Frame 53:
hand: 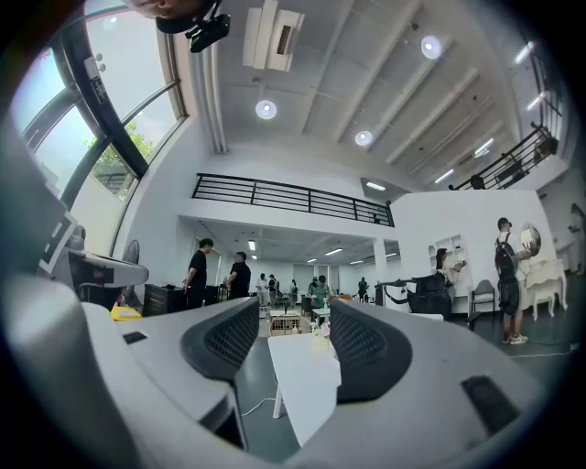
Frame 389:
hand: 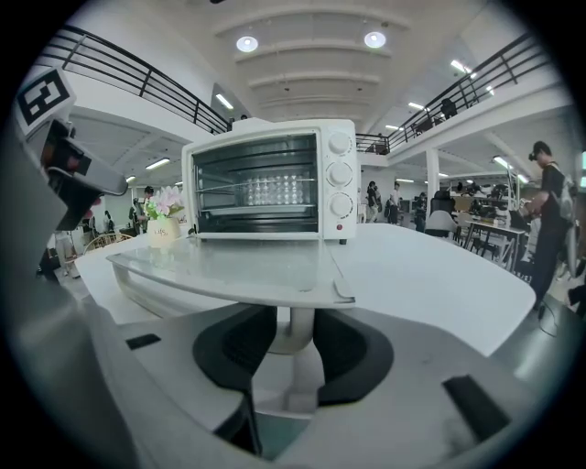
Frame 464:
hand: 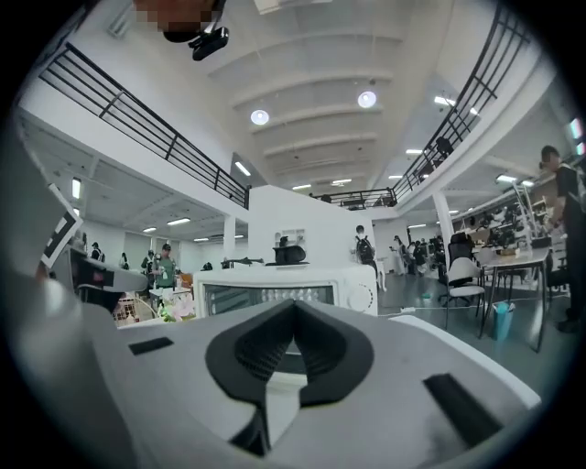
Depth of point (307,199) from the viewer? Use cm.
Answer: It's 454 cm away.
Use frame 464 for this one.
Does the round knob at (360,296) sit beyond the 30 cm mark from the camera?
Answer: No.
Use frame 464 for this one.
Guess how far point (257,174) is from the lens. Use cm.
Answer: Estimated at 639 cm.
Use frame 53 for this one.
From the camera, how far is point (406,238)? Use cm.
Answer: 367 cm from the camera.
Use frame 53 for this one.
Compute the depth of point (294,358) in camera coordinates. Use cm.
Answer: Maybe 65 cm.
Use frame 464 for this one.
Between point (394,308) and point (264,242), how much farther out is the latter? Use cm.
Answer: It's 241 cm farther away.
